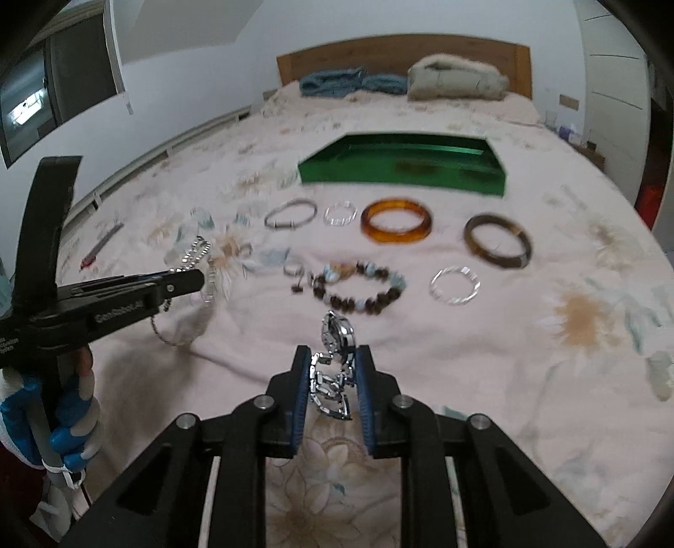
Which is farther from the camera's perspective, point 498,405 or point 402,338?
point 402,338

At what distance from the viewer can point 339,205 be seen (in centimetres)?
31.2

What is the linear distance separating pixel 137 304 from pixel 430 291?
0.644 feet

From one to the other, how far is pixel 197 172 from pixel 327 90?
1.115 meters

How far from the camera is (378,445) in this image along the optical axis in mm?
63

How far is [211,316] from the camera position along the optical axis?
21.3 cm

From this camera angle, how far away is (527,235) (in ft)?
0.699

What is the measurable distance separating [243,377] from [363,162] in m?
0.296

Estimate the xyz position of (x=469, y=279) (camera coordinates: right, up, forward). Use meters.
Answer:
(0.111, 0.003, 0.192)

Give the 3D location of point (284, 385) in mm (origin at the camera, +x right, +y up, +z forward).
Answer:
(-18, -36, 86)

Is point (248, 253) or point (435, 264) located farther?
point (248, 253)

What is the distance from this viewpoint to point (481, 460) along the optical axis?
47 millimetres

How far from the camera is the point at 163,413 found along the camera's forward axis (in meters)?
0.150

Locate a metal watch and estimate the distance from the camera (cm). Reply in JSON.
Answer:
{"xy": [337, 337], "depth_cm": 13.0}

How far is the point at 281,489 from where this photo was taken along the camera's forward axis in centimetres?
10.9

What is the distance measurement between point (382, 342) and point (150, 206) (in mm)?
663

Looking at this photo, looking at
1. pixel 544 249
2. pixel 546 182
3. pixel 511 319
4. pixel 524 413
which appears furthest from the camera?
pixel 546 182

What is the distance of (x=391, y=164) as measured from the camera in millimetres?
309
